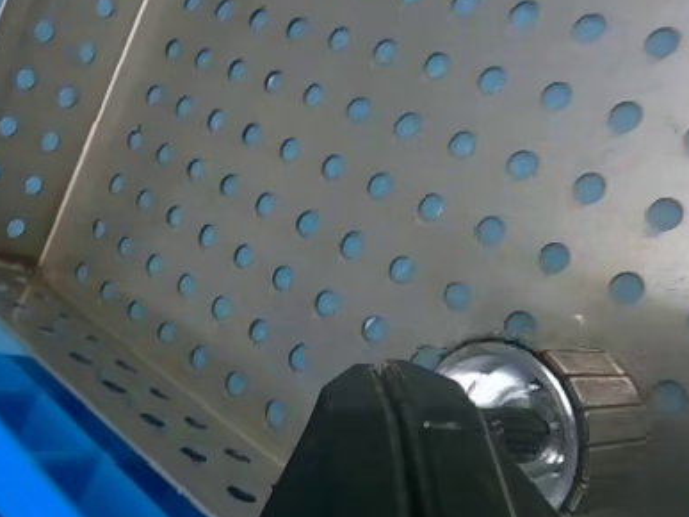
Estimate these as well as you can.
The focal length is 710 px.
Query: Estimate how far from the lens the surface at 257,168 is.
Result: approx. 18.0 centimeters
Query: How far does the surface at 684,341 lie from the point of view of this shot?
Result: approx. 12.2 centimeters
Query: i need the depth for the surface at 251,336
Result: approx. 17.1 centimeters
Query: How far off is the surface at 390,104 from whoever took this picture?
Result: approx. 16.3 centimeters
